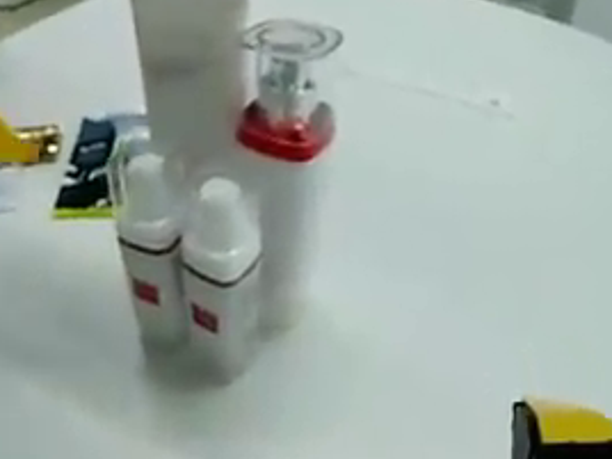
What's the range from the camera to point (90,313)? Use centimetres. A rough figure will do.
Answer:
27 centimetres.
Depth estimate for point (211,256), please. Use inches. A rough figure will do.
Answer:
8 inches.
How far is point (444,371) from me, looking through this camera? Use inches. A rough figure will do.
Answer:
11 inches.
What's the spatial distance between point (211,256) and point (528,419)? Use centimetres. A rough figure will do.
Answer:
14 centimetres.
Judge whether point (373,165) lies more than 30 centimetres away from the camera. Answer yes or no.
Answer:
Yes.
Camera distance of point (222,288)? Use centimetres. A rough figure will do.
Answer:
20 centimetres.
